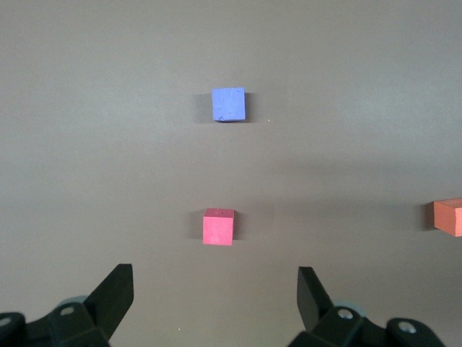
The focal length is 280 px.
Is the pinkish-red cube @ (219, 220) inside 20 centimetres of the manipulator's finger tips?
nope

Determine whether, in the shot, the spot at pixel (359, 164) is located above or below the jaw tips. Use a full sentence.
The spot at pixel (359, 164) appears above the jaw tips in the shot.

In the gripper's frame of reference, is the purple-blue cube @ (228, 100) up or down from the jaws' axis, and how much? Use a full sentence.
The up/down offset of the purple-blue cube @ (228, 100) from the tool axis, in the tool frame, is 172 millimetres up.

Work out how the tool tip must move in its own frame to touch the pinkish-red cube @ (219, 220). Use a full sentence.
The TCP reaches the pinkish-red cube @ (219, 220) after a tool-frame translation of 19 millimetres left, 59 millimetres down and 393 millimetres forward.

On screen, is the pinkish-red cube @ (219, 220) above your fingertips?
Yep.

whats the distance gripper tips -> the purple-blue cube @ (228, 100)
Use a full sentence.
From the fingertips, the distance to the purple-blue cube @ (228, 100) comes to 413 millimetres.

